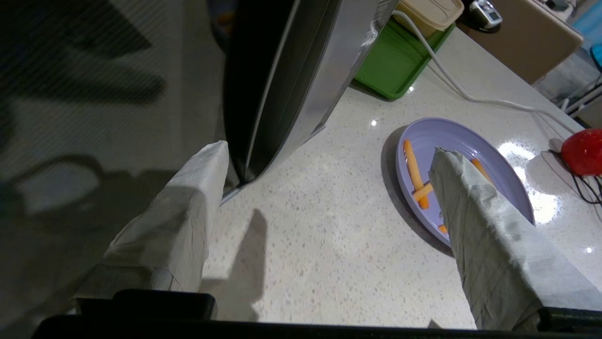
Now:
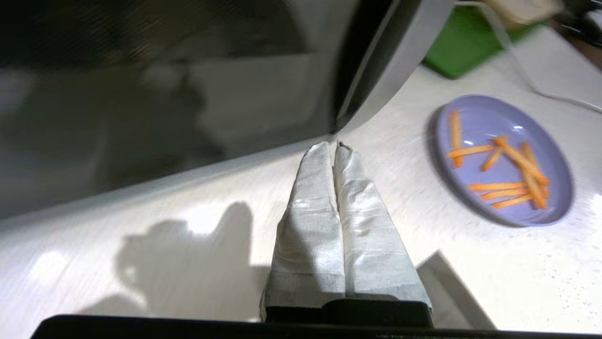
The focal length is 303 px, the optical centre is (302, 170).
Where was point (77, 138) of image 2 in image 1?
out of view
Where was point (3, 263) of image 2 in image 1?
out of view
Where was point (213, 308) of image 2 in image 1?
out of view
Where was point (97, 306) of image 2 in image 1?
out of view
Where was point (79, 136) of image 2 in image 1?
out of view
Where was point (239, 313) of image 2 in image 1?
out of view
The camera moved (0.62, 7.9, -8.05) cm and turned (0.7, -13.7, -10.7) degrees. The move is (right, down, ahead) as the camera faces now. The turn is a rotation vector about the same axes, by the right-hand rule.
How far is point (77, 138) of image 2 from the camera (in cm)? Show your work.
Same point in image 1: out of view, so can't triangulate
Depth ≈ 19.2 cm
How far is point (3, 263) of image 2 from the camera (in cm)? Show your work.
Same point in image 1: out of view, so can't triangulate
Depth ≈ 23.3 cm
